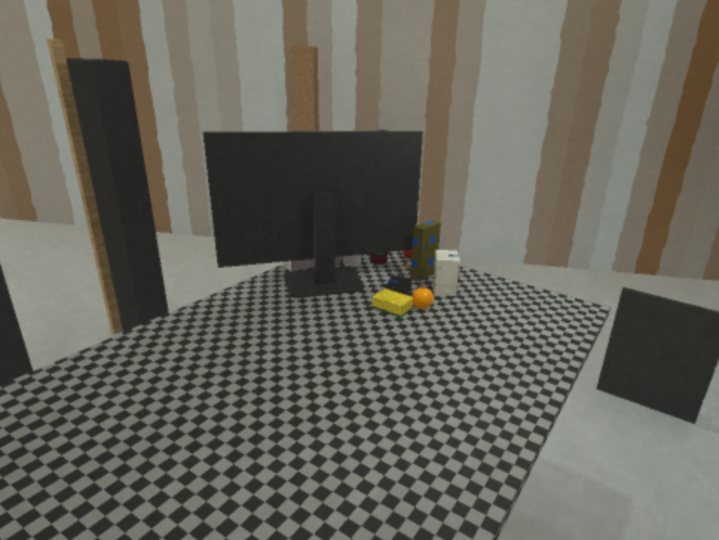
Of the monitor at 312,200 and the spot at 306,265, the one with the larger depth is the spot at 306,265.
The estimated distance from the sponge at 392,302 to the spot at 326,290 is 0.2 m.
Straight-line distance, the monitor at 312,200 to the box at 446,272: 0.4 m.
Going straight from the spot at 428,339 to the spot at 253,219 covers 0.6 m.
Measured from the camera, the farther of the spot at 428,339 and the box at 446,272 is the box at 446,272.
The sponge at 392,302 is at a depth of 1.3 m.
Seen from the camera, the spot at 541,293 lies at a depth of 1.4 m.
